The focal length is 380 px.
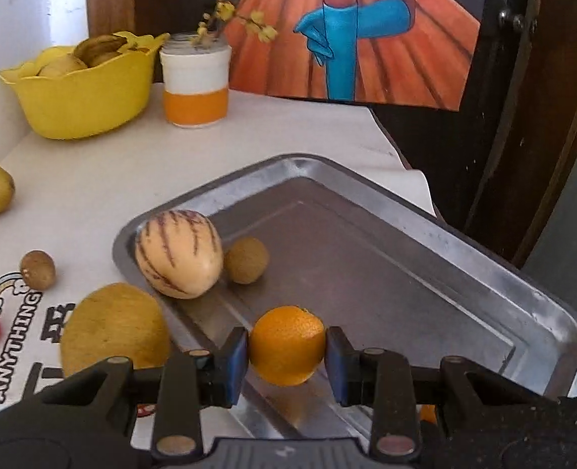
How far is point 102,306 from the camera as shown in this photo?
0.155 metres

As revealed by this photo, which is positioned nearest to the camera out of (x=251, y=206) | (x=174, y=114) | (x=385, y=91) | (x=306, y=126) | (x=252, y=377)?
(x=252, y=377)

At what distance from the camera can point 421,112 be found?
860 mm

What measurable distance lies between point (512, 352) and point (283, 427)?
15.2 centimetres

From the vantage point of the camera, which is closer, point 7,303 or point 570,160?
point 7,303

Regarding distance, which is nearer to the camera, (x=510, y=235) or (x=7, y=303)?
(x=7, y=303)

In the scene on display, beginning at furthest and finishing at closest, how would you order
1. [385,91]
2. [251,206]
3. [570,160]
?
1. [385,91]
2. [570,160]
3. [251,206]

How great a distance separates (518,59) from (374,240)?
84.8cm

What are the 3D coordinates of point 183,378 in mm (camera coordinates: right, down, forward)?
(-26, 35, 84)

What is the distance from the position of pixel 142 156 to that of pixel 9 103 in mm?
229

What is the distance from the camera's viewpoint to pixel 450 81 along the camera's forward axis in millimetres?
809

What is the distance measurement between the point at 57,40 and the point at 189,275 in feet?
1.705

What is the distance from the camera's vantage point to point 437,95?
83.2cm

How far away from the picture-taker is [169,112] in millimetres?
424

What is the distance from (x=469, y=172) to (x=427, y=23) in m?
0.460

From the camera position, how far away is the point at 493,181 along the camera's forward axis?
37.14 inches

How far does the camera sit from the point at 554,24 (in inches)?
23.32

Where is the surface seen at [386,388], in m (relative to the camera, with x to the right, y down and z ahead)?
(0.023, 0.036, 0.080)

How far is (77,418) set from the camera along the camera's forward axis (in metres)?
0.059

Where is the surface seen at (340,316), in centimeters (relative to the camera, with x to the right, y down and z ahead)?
(3.2, 5.0, 22.3)

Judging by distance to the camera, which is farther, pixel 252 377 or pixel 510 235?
pixel 510 235

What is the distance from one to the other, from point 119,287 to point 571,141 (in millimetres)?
843

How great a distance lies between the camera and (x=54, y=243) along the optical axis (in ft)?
0.846
